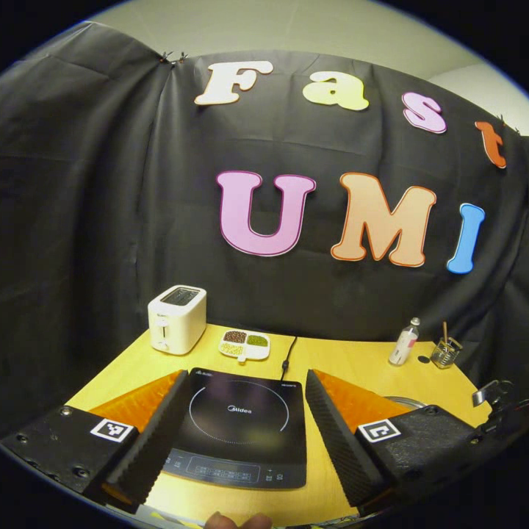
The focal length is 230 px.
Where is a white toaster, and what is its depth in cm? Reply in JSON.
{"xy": [176, 319], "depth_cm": 57.2}
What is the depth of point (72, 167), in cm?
46.5
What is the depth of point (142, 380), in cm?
47.7
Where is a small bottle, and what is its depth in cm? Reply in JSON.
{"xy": [405, 342], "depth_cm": 57.6}
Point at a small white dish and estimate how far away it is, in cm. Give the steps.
Location: (245, 344)
Opposite edges: (219, 343), (270, 349)
Apparent size = √((270 - 219)² + (349 - 343)²) = 51 px
Real size ≈ 15.7 cm
Distance from the camera = focal length × real size / apparent size = 230 × 15.7 / 51 = 70.8 cm
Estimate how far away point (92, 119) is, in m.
0.46
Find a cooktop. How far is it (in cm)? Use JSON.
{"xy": [242, 433], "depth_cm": 32.3}
